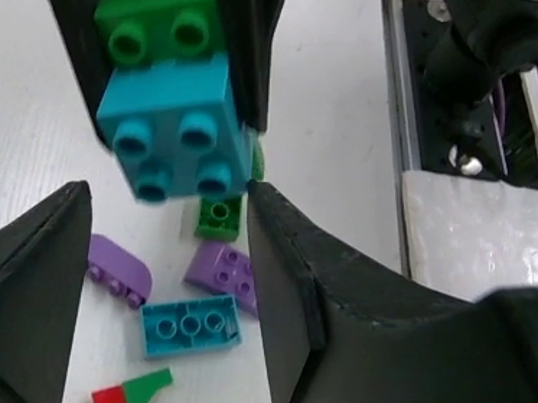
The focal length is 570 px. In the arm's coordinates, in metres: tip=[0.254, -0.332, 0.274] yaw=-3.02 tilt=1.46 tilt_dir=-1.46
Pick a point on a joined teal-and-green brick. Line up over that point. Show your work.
Joined teal-and-green brick: pixel (170, 22)
Going straight down, the gripper lands at: (163, 193)
Gap right in the picture: about 0.000 m
Gap up in the picture: about 0.030 m
Picture right, in the arm's axes = (cos(yaw), sin(yaw)) = (cos(-3.02), sin(-3.02)) = (-0.993, -0.121)
Picture up, in the arm's axes = (-sin(yaw), cos(yaw)) = (0.121, -0.993)
Move = gap right * picture right + gap up * picture up = 0.000 * (-0.993, -0.121) + 0.030 * (0.121, -0.993) = (0.004, -0.030) m
Goal = tip + move = (0.254, -0.332) + (0.004, -0.030) = (0.258, -0.362) m
Distance to move = sqrt(0.004^2 + (-0.030)^2) = 0.030 m
Already lined up (within 0.02 m)? 0.030 >= 0.02, so no
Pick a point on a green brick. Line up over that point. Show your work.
Green brick: pixel (218, 217)
Going straight down, the gripper lands at: (163, 193)
Gap right in the picture: about 0.054 m
Gap up in the picture: about 0.106 m, ignoring height (the point only appears below the landing spot because of the viewpoint)
Picture right, in the arm's axes = (cos(yaw), sin(yaw)) = (cos(-3.02), sin(-3.02)) = (-0.993, -0.121)
Picture up, in the arm's axes = (-sin(yaw), cos(yaw)) = (0.121, -0.993)
Move = gap right * picture right + gap up * picture up = 0.054 * (-0.993, -0.121) + 0.106 * (0.121, -0.993) = (-0.041, -0.112) m
Goal = tip + move = (0.254, -0.332) + (-0.041, -0.112) = (0.213, -0.444) m
Distance to move = sqrt((-0.041)^2 + (-0.112)^2) = 0.119 m
Already lined up (within 0.02 m)? 0.119 >= 0.02, so no
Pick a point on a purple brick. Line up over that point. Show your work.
Purple brick: pixel (116, 267)
Going straight down, the gripper lands at: (163, 193)
Gap right in the picture: about -0.019 m
Gap up in the picture: about 0.059 m, ignoring height (the point only appears below the landing spot because of the viewpoint)
Picture right, in the arm's axes = (cos(yaw), sin(yaw)) = (cos(-3.02), sin(-3.02)) = (-0.993, -0.121)
Picture up, in the arm's axes = (-sin(yaw), cos(yaw)) = (0.121, -0.993)
Move = gap right * picture right + gap up * picture up = -0.019 * (-0.993, -0.121) + 0.059 * (0.121, -0.993) = (0.026, -0.056) m
Goal = tip + move = (0.254, -0.332) + (0.026, -0.056) = (0.280, -0.388) m
Distance to move = sqrt(0.026^2 + (-0.056)^2) = 0.062 m
Already lined up (within 0.02 m)? 0.062 >= 0.02, so no
